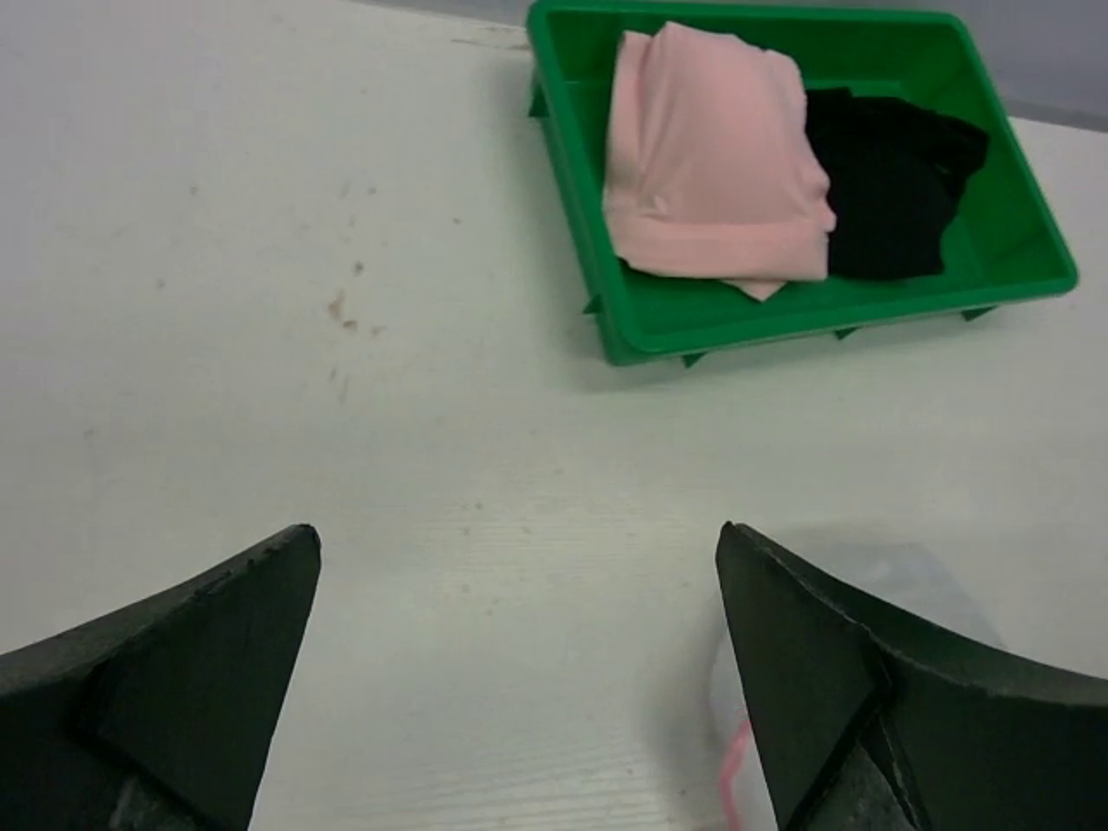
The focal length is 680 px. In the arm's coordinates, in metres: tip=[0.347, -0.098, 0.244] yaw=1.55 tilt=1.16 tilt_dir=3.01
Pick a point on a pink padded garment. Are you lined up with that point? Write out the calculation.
Pink padded garment: at (717, 182)
Spot straight below the gripper: (438, 592)
Error right in the image ≈ 0.161 m
Error up in the image ≈ 0.259 m
Image right, in the arm's axes = (cos(yaw), sin(yaw)) = (cos(1.55), sin(1.55)) = (0.021, 1.000)
Image up, in the arm's axes = (-sin(yaw), cos(yaw)) = (-1.000, 0.021)
Move = error right × image right + error up × image up = 0.161 × (0.021, 1.000) + 0.259 × (-1.000, 0.021) = (-0.256, 0.166) m
Target = tip + move = (0.347, -0.098) + (-0.256, 0.166) = (0.091, 0.068) m
Length of the move = √((-0.256)² + 0.166²) = 0.305 m
Lined up (within 0.02 m)? 0.305 ≥ 0.02, so no
